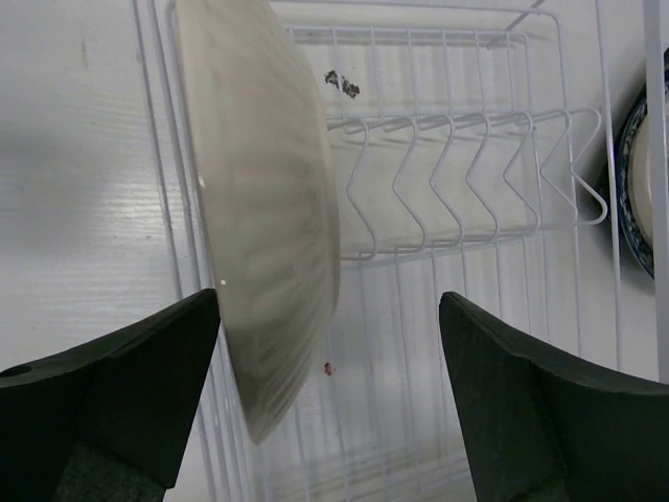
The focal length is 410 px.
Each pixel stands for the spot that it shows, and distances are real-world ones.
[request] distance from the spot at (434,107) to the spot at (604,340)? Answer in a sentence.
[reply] That's roughly 29.2 centimeters.
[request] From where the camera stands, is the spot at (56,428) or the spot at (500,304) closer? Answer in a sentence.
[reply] The nearer one is the spot at (56,428).
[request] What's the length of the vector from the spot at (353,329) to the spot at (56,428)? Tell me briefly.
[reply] roughly 27.0 centimeters
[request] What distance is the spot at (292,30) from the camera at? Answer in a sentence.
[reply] The depth is 29.8 centimeters.
